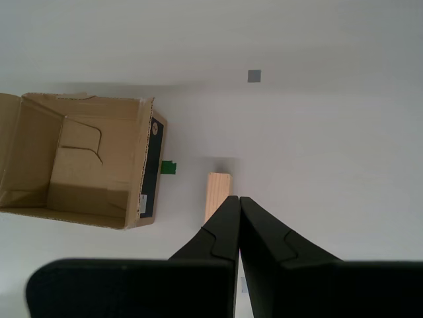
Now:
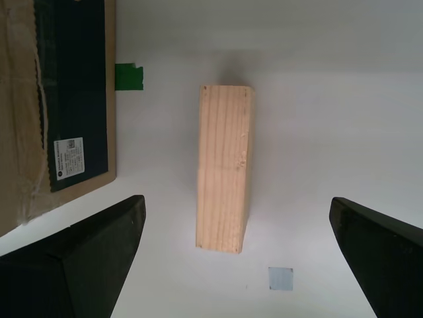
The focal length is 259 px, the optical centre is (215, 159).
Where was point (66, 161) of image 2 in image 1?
[140, 205]
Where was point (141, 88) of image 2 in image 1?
[174, 173]
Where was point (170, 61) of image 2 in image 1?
[191, 161]
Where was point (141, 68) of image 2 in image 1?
[175, 163]
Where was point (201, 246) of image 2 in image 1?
hidden
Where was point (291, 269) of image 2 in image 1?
hidden
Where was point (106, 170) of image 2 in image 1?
[151, 215]
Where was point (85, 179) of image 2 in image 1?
[145, 217]
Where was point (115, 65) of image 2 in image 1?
[162, 161]
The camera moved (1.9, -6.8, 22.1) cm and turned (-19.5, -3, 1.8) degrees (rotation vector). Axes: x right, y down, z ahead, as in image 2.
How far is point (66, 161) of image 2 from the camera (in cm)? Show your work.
In image 1: (140, 205)
Lens distortion: small
Corrected for the turn = (140, 205) rotated by (19.5, 3, -1.8) degrees = (155, 118)
Parallax in x = 155 - 66 = 89 px
Pixels from centre = 155 - 215 = -60 px
Depth = (focal length * move right - pixels from centre * move ahead) / parallax = (259 * 1.9 - (-60) * 22.1) / 89 = (492.1 - (-1326)) / 89 = 1818.1 / 89 = 20.4 cm
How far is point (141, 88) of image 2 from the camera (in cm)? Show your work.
In image 1: (174, 173)
Lens distortion: small
Corrected for the turn = (174, 173) rotated by (19.5, 3, -1.8) degrees = (186, 84)
Parallax in x = 186 - 141 = 45 px
Pixels from centre = 186 - 215 = -29 px
Depth = (focal length * move right - pixels from centre * move ahead) / parallax = (259 * 1.9 - (-29) * 22.1) / 45 = (492.1 - (-640.9)) / 45 = 1133 / 45 = 25.2 cm
